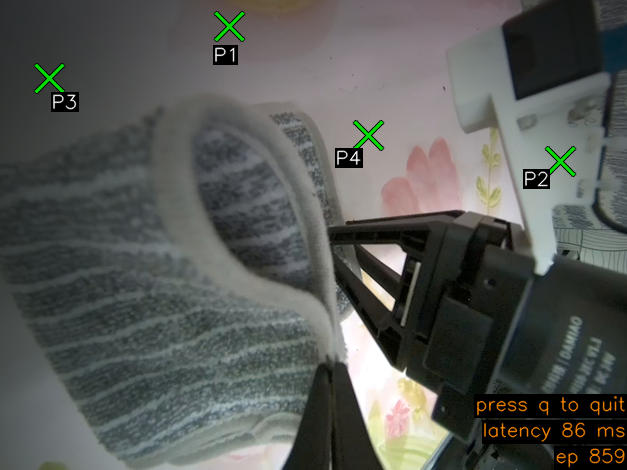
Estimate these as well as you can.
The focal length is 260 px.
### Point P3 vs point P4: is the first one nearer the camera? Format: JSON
{"estimate": true}

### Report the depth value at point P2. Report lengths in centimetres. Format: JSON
{"estimate_cm": 9.8}

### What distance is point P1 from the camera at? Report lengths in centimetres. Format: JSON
{"estimate_cm": 15.2}

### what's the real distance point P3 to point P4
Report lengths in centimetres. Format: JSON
{"estimate_cm": 17.5}

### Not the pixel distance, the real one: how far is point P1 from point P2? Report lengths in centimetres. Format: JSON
{"estimate_cm": 17.7}

